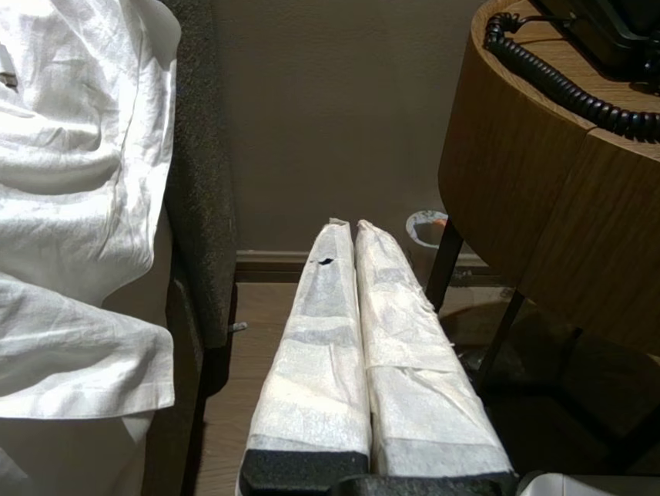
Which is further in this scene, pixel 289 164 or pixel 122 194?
pixel 289 164

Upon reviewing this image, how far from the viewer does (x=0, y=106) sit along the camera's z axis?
28.8 cm

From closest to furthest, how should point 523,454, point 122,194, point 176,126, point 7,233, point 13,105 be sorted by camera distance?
point 7,233, point 13,105, point 122,194, point 176,126, point 523,454

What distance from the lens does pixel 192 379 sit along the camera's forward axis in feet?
2.15

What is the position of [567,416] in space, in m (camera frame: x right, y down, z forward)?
(0.395, 0.283, 0.842)

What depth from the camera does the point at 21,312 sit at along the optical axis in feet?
0.76

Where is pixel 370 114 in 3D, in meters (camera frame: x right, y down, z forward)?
(0.060, -0.205, 0.779)

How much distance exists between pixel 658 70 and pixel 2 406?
472mm

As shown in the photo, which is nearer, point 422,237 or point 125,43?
point 125,43

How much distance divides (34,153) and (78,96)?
0.08 meters

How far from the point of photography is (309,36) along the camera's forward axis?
686 mm

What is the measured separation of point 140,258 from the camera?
326 mm

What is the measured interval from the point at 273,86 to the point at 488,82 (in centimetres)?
40.5

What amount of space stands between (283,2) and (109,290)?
487mm

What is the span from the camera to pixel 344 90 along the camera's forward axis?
2.453ft

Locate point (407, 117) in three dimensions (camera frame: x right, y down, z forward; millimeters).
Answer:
(117, -202, 788)

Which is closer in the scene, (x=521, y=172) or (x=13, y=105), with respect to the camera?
(x=13, y=105)

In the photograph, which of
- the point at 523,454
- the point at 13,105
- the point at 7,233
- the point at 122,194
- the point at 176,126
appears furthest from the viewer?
the point at 523,454

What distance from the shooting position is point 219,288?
0.69m

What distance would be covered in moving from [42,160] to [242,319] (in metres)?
0.70

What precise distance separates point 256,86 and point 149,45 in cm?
36.8

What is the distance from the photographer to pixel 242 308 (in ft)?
3.19

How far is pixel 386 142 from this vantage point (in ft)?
2.68
